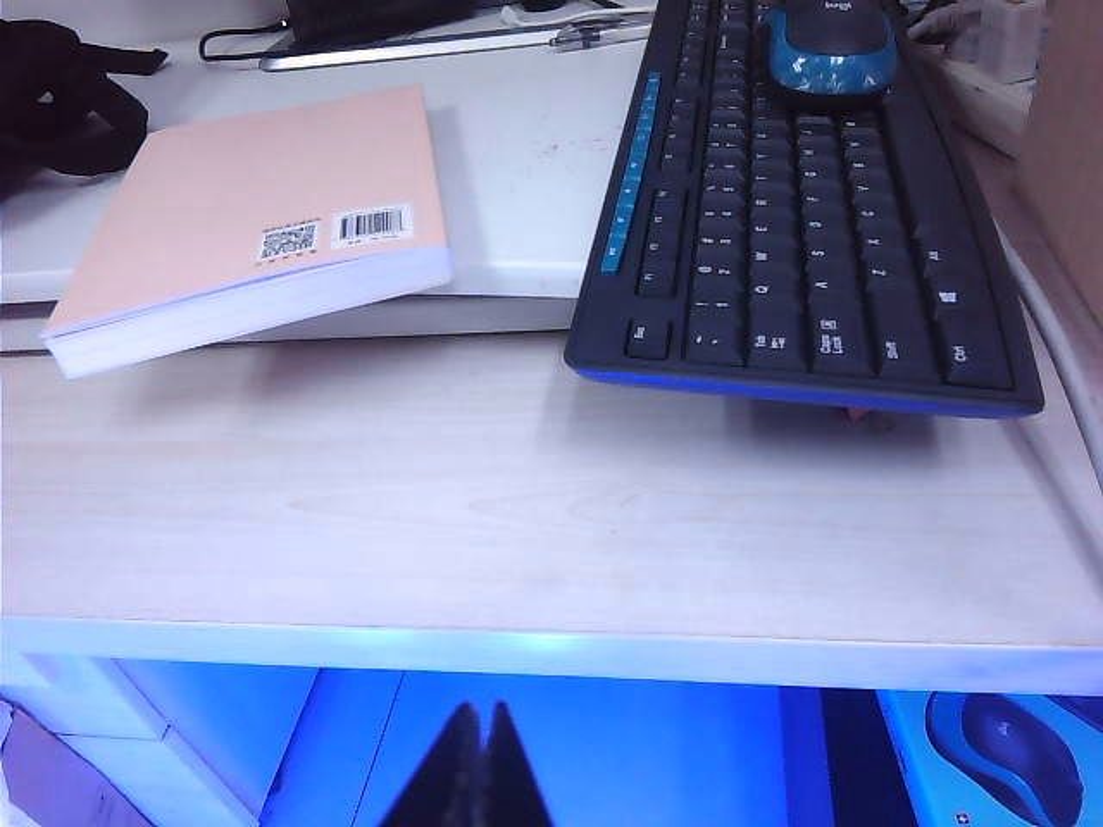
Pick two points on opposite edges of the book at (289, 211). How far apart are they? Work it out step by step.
Real span ≈ 16.0 cm
Opposite edges: (78, 264), (434, 175)
Span in pixels = √((434 - 78)² + (264 - 175)²) = 367 px
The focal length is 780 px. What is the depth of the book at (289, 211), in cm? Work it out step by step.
Distance from the camera = focal length × real span / span in pixels = 780 × 16.0 / 367 = 34.0 cm
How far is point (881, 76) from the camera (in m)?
0.339
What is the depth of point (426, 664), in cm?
26.8
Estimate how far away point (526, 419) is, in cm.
33.6
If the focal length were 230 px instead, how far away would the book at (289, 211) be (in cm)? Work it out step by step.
Distance from the camera = focal length × real span / span in pixels = 230 × 16.0 / 367 = 10.0 cm
